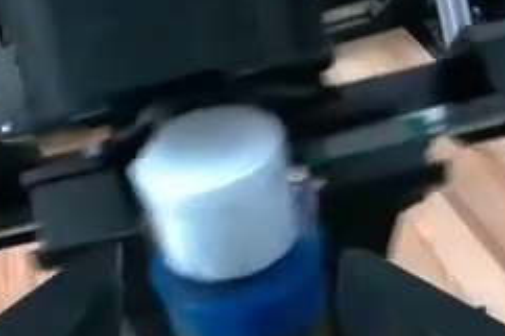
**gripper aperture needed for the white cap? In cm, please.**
2.4 cm.

